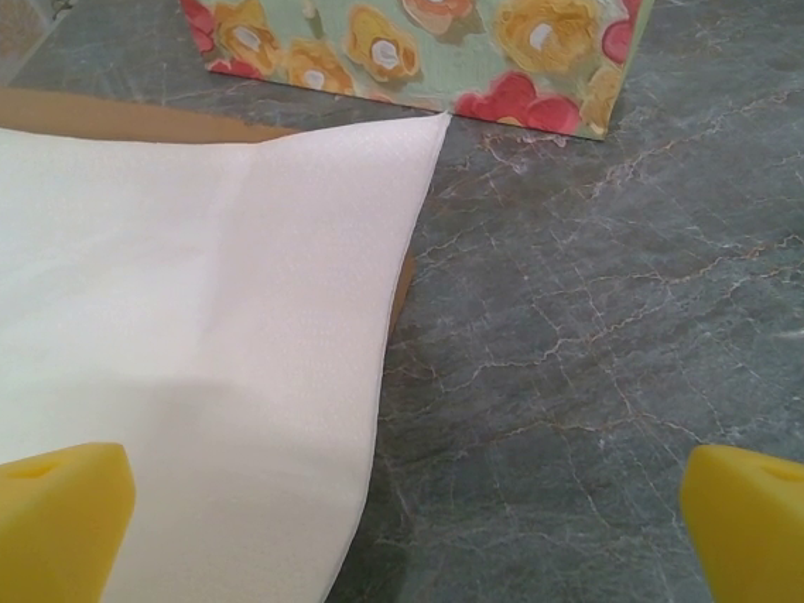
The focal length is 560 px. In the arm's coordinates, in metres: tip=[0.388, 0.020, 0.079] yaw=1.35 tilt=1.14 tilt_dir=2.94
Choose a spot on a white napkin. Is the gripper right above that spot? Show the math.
White napkin: pixel (166, 349)
Going straight down, the gripper lands at: (420, 559)
Error right in the picture ~ -0.062 m
Error up in the picture ~ 0.040 m
Picture right, in the arm's axes = (cos(yaw), sin(yaw)) = (cos(1.35), sin(1.35)) = (0.219, 0.976)
Picture up, in the arm's axes = (-sin(yaw), cos(yaw)) = (-0.976, 0.219)
Move = error right * picture right + error up * picture up = -0.062 * (0.219, 0.976) + 0.040 * (-0.976, 0.219) = (-0.053, -0.052) m
New position = tip + move = (0.388, 0.020) + (-0.053, -0.052) = (0.335, -0.032) m
Distance to move = sqrt((-0.053)**2 + (-0.052)**2) = 0.074 m
Lined up (within 0.02 m)? 0.074 >= 0.02, so no
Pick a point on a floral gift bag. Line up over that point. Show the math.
Floral gift bag: pixel (420, 10)
Going straight down, the gripper lands at: (420, 559)
Error right in the picture ~ 0.007 m
Error up in the picture ~ 0.193 m
Picture right, in the arm's axes = (cos(yaw), sin(yaw)) = (cos(1.35), sin(1.35)) = (0.219, 0.976)
Picture up, in the arm's axes = (-sin(yaw), cos(yaw)) = (-0.976, 0.219)
Move = error right * picture right + error up * picture up = 0.007 * (0.219, 0.976) + 0.193 * (-0.976, 0.219) = (-0.187, 0.049) m
New position = tip + move = (0.388, 0.020) + (-0.187, 0.049) = (0.201, 0.069) m
Distance to move = sqrt((-0.187)**2 + 0.049**2) = 0.193 m
Lined up before the move (within 0.02 m)? 0.193 >= 0.02, so no
